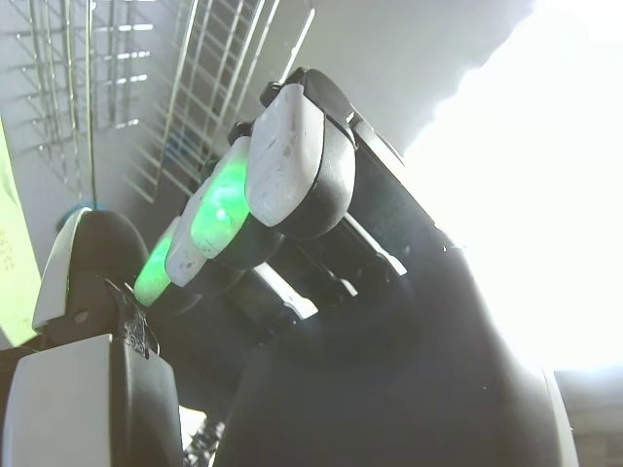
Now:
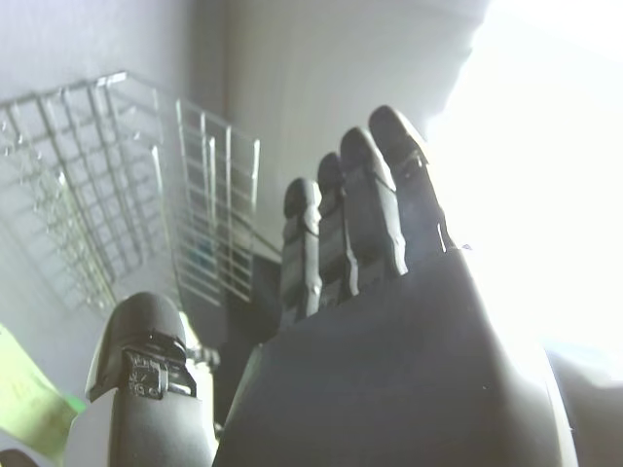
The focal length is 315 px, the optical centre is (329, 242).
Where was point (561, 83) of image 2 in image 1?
[599, 71]
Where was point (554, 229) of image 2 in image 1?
[533, 214]
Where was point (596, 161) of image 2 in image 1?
[595, 159]
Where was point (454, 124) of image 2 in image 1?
[488, 80]
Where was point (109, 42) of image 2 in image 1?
out of view
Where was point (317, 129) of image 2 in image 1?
[349, 41]
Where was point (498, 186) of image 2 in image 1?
[503, 158]
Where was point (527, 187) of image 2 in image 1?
[527, 166]
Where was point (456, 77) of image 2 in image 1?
[509, 30]
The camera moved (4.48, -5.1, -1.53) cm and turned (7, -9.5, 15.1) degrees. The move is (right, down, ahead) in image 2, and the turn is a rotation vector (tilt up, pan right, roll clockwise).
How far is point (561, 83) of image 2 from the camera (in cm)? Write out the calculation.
Match in image 1: (599, 71)
Lens distortion: too large to triangulate
Estimated depth ≈ 29.7 cm
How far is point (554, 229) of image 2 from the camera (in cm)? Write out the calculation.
Match in image 1: (533, 214)
Lens distortion: small
Corrected for the turn = (533, 214) rotated by (-7, 9.5, -15.1) degrees = (601, 185)
Disparity in x = 601 - 554 = 47 px
Pixels from centre = 601 - 329 = 272 px
Depth = (focal length × move right - pixels from centre × move ahead) / disparity = (315 × 4.48 - 272 × (-1.53)) / 47 = (1411.2 - (-416.16)) / 47 = 1827.36 / 47 = 38.9 cm
